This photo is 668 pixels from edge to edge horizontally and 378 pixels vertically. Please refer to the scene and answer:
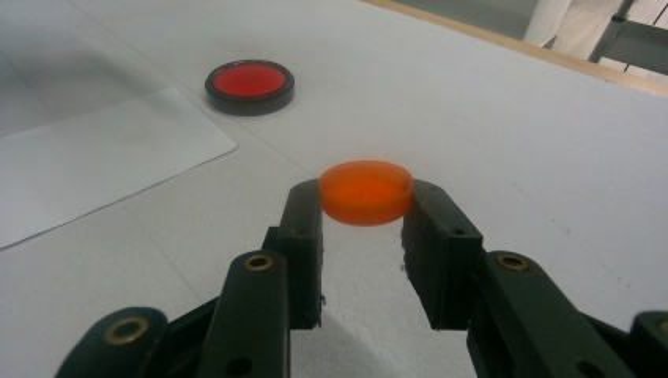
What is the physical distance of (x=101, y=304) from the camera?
14.5cm

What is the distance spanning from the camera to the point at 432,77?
31.1cm

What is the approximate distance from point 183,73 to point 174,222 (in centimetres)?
17.4

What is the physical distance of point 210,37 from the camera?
35.7cm

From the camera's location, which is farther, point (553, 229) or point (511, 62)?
point (511, 62)

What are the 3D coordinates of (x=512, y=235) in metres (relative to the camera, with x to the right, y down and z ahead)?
(0.096, 0.025, 0.182)

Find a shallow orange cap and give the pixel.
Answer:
(366, 191)

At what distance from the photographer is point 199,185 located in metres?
0.199

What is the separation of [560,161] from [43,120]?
35.9cm

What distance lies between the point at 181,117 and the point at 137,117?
3.1cm

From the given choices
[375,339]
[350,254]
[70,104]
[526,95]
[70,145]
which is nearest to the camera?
[375,339]

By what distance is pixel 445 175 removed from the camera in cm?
21.5

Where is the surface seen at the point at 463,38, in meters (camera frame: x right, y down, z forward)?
(0.146, -0.168, 0.382)

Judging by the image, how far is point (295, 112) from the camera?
0.853 ft

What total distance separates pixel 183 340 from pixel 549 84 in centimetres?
35.7

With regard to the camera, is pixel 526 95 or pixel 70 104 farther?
pixel 526 95

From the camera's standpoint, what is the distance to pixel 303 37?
367mm

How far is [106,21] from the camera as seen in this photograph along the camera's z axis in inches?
14.65
